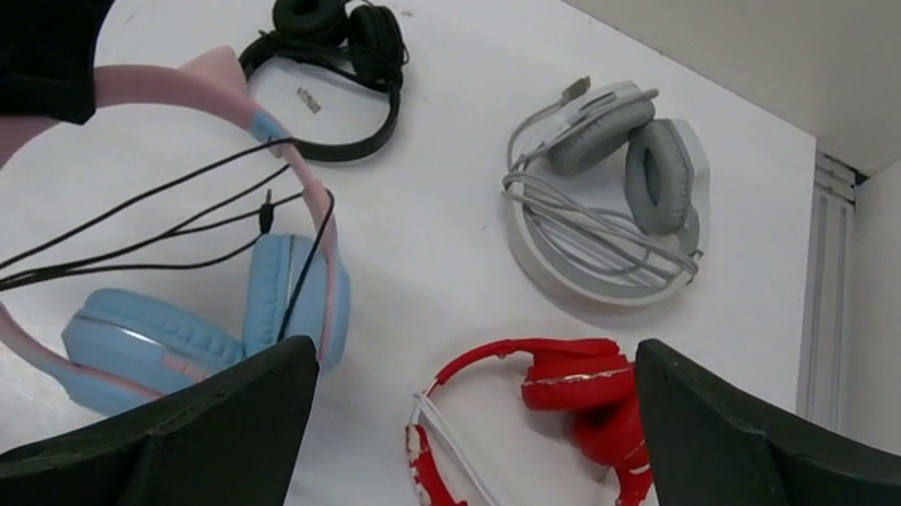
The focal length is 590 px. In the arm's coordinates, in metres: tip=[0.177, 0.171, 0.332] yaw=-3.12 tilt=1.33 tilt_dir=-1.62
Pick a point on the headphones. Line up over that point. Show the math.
Headphones: pixel (136, 347)
Spot straight below the gripper: (377, 489)
Gap right in the picture ≈ -0.132 m
Gap up in the picture ≈ 0.045 m
Picture right, in the arm's axes = (cos(yaw), sin(yaw)) = (cos(-3.12), sin(-3.12)) = (-1.000, -0.022)
Picture up, in the arm's axes = (-sin(yaw), cos(yaw)) = (0.022, -1.000)
Move = gap right · picture right + gap up · picture up = -0.132 · (-1.000, -0.022) + 0.045 · (0.022, -1.000) = (0.133, -0.042) m
Target = tip + move = (0.177, 0.171) + (0.133, -0.042) = (0.310, 0.129) m
Distance to move = √(0.133² + (-0.042)²) = 0.139 m
Lined up before the move (within 0.02 m)? 0.139 ≥ 0.02, so no
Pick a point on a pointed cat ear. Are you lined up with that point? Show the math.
Pointed cat ear: pixel (216, 65)
Spot straight below the gripper: (377, 489)
Gap right in the picture ≈ -0.126 m
Gap up in the picture ≈ 0.216 m
Picture right, in the arm's axes = (cos(yaw), sin(yaw)) = (cos(-3.12), sin(-3.12)) = (-1.000, -0.022)
Picture up, in the arm's axes = (-sin(yaw), cos(yaw)) = (0.022, -1.000)
Move = gap right · picture right + gap up · picture up = -0.126 · (-1.000, -0.022) + 0.216 · (0.022, -1.000) = (0.131, -0.213) m
Target = tip + move = (0.177, 0.171) + (0.131, -0.213) = (0.308, -0.042) m
Distance to move = √(0.131² + (-0.213)²) = 0.250 m
Lined up (within 0.02 m)? 0.250 ≥ 0.02, so no
